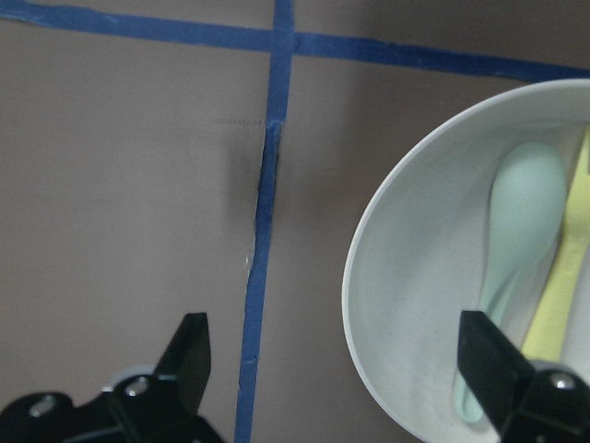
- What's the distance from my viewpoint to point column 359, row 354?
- ~0.219 m
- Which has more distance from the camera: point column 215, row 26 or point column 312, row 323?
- Point column 312, row 323
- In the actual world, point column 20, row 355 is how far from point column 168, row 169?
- ~0.146 m
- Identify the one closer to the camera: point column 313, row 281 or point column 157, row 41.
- Point column 157, row 41
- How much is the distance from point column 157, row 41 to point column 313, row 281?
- ~0.145 m
